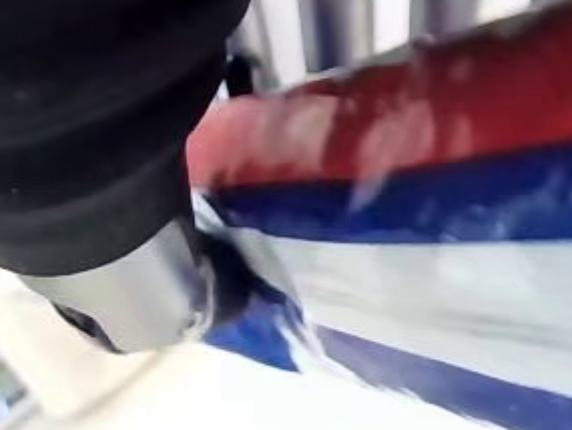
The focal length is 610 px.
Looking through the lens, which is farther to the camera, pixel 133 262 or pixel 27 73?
pixel 133 262

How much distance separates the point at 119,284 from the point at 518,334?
55mm

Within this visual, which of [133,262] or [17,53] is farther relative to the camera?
[133,262]

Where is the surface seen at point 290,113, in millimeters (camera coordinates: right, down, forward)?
(1, -19, 112)

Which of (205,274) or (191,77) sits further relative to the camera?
(205,274)

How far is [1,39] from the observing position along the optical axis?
0.169ft

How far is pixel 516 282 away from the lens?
0.078m

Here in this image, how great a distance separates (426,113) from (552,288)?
1.20 inches

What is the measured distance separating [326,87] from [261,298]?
39mm

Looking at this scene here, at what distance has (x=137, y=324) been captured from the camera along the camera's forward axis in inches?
3.94

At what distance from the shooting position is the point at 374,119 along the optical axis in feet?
0.309

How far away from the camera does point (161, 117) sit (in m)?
0.068

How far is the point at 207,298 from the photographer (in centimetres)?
10.7

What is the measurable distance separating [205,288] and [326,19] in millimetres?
59

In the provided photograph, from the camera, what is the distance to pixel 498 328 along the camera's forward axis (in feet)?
0.272

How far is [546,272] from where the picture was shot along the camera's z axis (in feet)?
0.242

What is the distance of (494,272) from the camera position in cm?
7.9

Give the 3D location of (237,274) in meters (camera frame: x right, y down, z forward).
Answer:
(-0.008, 0.010, 0.113)

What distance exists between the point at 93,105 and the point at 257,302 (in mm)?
61

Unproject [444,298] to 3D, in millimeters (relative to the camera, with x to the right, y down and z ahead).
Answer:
(23, 12, 87)

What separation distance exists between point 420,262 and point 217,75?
0.129 ft
